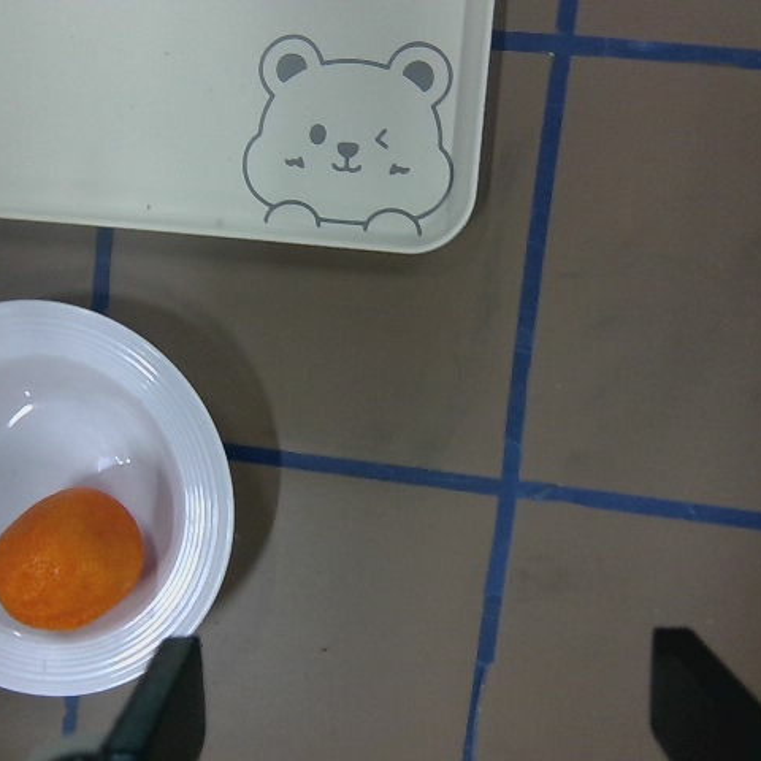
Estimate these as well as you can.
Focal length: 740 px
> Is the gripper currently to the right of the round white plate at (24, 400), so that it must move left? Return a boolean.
true
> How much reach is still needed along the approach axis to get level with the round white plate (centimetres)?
26.8 cm
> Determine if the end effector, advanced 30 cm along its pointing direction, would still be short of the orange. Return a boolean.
false
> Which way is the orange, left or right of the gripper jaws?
left
